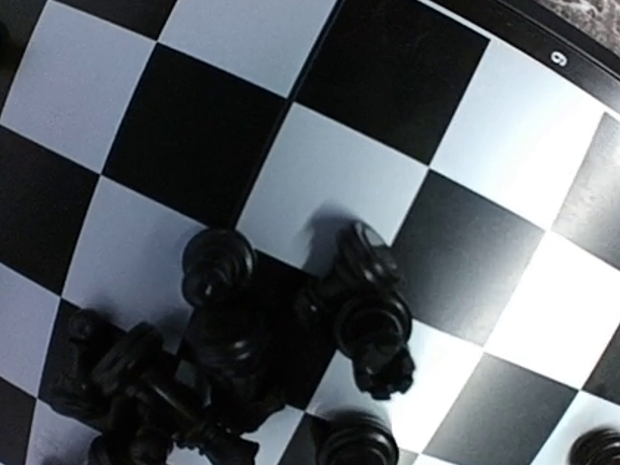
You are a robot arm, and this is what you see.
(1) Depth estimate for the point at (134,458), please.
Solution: That's 9.3 cm.
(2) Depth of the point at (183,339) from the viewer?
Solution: 11.2 cm.
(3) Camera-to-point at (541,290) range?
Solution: Approximately 10.8 cm.
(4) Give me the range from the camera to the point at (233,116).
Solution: Approximately 10.3 cm.
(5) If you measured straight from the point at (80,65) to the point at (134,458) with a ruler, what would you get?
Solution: I get 8.5 cm.
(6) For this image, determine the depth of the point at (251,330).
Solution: Its depth is about 10.1 cm.
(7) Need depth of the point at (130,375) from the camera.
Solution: The camera is 9.8 cm from the point at (130,375).
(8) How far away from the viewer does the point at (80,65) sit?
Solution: I'd say 10.2 cm.
